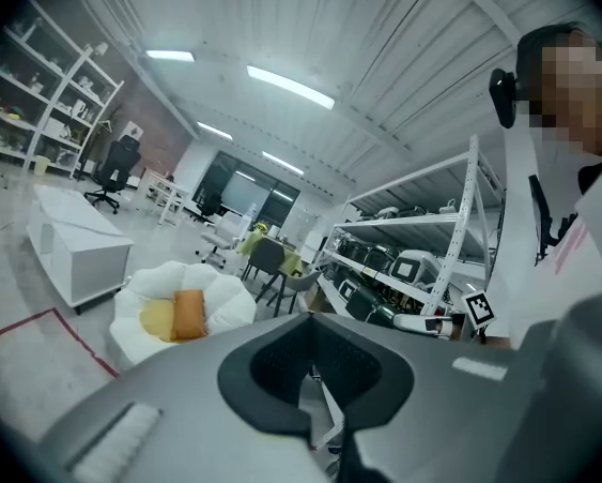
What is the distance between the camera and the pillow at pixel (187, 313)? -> Its depth is about 2.5ft.
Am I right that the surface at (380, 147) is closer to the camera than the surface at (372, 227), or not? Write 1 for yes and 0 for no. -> 0
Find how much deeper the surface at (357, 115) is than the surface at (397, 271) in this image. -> Roughly 2.5ft.
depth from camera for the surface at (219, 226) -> I'd say 8.4ft.
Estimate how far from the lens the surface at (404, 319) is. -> Approximately 0.8ft.
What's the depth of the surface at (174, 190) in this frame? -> The camera is 8.3ft from the surface at (174, 190).
